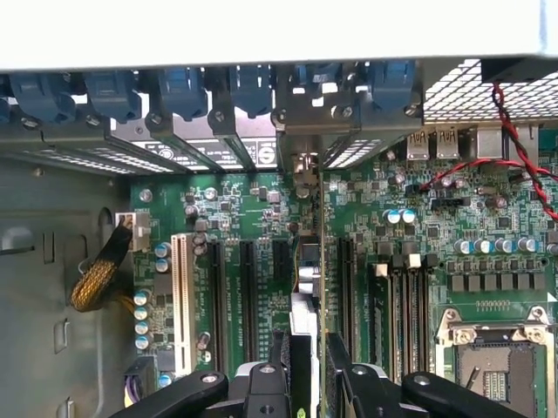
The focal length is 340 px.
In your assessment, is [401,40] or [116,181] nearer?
[401,40]

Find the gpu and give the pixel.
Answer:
[309,275]

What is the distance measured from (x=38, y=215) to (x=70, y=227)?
0.02m

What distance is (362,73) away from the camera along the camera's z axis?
10.3cm

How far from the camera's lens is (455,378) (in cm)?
21.8

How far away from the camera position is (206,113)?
0.350 ft

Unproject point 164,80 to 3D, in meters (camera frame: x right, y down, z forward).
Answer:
(-0.032, -0.037, 0.095)

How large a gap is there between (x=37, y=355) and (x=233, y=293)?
106 millimetres

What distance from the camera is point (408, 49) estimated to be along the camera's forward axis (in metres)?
0.07

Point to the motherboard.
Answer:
(435, 218)

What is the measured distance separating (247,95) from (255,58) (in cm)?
3.1

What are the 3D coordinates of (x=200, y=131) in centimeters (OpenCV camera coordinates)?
(-2.7, -2.9, 12.0)

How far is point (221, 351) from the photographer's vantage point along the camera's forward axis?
0.717 feet

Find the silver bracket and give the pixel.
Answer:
(302,166)

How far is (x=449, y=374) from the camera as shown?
0.716 ft

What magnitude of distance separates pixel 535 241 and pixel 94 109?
0.25 metres

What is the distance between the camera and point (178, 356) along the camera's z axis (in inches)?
8.18

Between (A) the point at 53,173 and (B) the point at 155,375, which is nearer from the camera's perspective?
(A) the point at 53,173

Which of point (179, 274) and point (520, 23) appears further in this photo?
point (179, 274)

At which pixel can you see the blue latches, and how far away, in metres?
(183,91), 0.096 metres

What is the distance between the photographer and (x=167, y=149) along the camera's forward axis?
0.459ft
